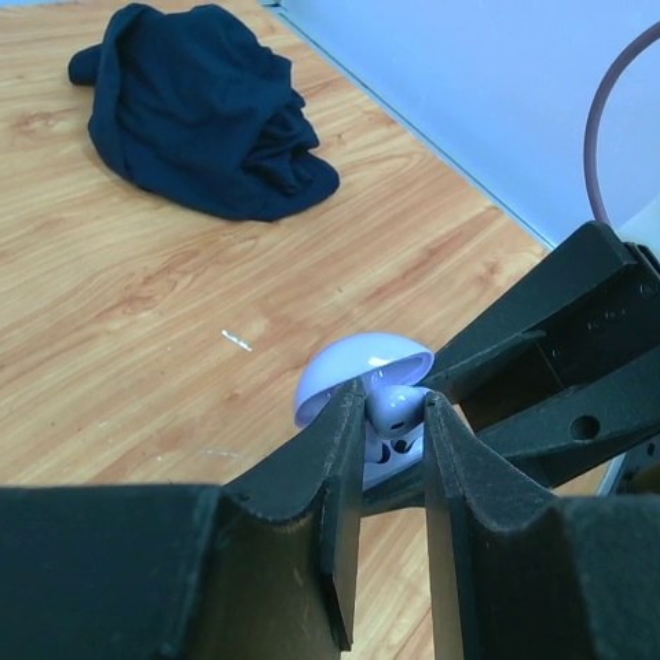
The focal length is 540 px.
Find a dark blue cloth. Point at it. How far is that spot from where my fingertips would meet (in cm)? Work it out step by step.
Where the fingertips would meet: at (393, 401), depth ≈ 14.9 cm
Dark blue cloth: at (197, 120), depth ≈ 42.8 cm
Forward = object depth - fingertip depth = 42.8 - 14.9 = 27.9 cm
Right of the fingertips ≈ -15.9 cm
Down from the fingertips ≈ -19.1 cm
Distance = √(forward² + right² + down²) = √(27.9² + (-15.9)² + (-19.1)²) = 37.4 cm
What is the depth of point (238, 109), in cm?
42.3
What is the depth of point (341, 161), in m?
0.578
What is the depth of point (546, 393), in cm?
21.0
